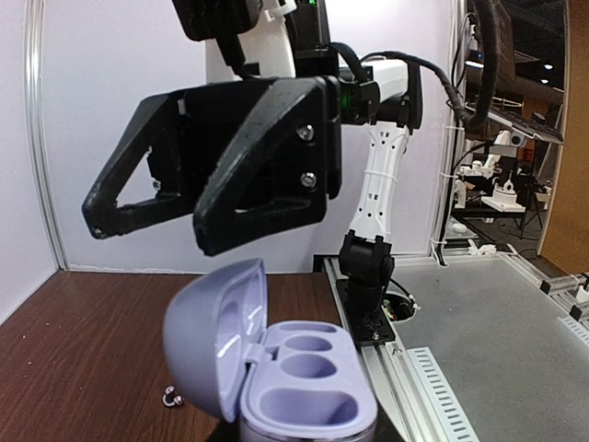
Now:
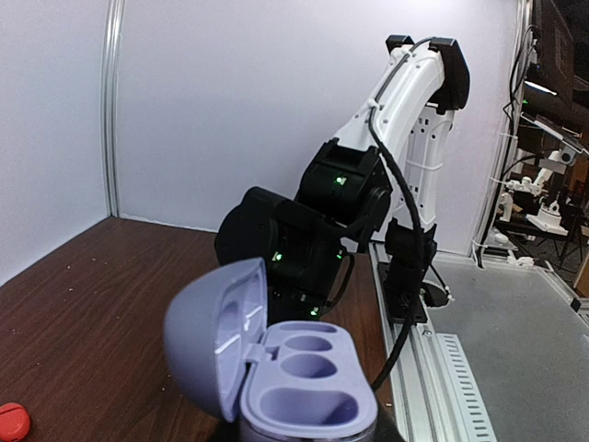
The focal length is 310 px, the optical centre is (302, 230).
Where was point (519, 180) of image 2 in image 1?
[469, 166]
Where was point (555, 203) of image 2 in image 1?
[509, 182]
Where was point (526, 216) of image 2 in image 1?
[481, 198]
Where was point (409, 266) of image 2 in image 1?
[367, 285]
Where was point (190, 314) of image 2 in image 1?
on the gripper
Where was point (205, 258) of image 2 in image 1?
[158, 305]
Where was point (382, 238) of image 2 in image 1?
[337, 253]
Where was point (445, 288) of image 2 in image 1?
[410, 297]
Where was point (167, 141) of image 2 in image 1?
hidden
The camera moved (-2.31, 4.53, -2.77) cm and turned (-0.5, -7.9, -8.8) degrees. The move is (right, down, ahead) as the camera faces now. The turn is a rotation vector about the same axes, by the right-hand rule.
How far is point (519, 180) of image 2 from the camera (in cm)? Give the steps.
In image 1: (469, 166)
Lens distortion: too large to triangulate
Estimated depth ≈ 99.4 cm
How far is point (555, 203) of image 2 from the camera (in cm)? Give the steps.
In image 1: (509, 182)
Lens distortion: too large to triangulate
Estimated depth ≈ 97.2 cm
